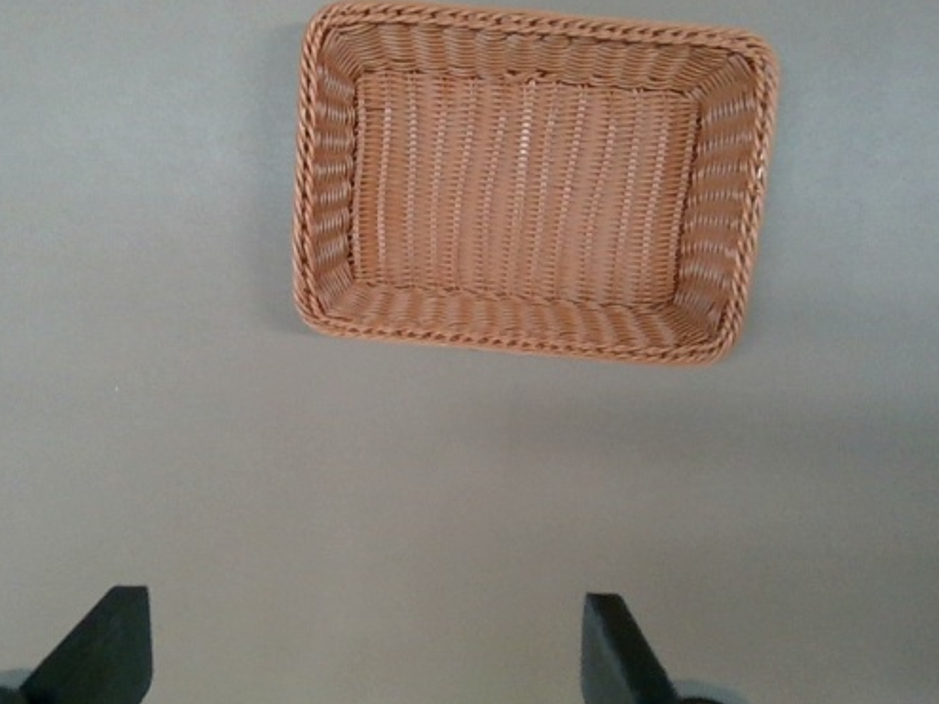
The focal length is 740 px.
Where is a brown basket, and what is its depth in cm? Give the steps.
Pixel: (528, 181)
Edges: (299, 162), (762, 202)
Size in the image = sqrt((762 - 299)^2 + (202 - 162)^2) = 465 px
Physical size ≈ 34.3 cm
Distance from the camera = focal length * physical size / size in the image = 740 * 34.3 / 465 = 54.6 cm
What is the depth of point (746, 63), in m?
0.525
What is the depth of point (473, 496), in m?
0.658
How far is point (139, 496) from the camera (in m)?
0.668
